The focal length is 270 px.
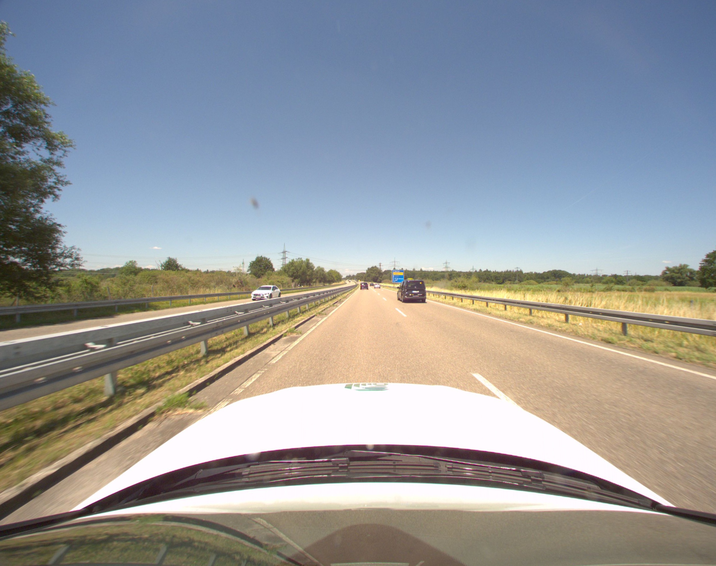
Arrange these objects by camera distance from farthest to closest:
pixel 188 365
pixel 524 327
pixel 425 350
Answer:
pixel 524 327 > pixel 425 350 > pixel 188 365

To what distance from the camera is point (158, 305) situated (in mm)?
18500

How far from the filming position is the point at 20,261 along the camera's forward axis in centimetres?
1333

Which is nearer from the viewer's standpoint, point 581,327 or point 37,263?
point 581,327

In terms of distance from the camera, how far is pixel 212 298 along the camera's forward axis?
25.3m

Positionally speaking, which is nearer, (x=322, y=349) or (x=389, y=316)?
(x=322, y=349)

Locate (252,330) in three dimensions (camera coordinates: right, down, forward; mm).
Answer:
(-3284, 1442, 7970)

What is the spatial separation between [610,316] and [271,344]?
29.8 ft

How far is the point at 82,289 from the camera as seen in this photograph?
2454cm

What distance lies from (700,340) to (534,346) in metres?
4.65

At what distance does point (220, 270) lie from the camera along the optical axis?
59855 millimetres

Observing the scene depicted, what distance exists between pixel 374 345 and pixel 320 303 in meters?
13.0

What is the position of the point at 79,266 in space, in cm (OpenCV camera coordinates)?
(-1566, -82, 1482)

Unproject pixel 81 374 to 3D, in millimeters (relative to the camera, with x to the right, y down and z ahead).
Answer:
(-3111, 1012, 2962)

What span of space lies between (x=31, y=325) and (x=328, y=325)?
1158 cm

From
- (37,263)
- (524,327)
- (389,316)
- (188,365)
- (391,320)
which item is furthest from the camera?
(37,263)

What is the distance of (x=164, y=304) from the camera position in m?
19.1

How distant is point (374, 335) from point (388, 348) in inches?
59.6

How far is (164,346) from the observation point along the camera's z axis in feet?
13.6

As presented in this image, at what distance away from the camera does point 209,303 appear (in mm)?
21685

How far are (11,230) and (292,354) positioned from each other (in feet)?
47.7

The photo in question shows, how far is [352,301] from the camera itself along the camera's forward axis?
22053 mm

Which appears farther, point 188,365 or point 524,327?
point 524,327
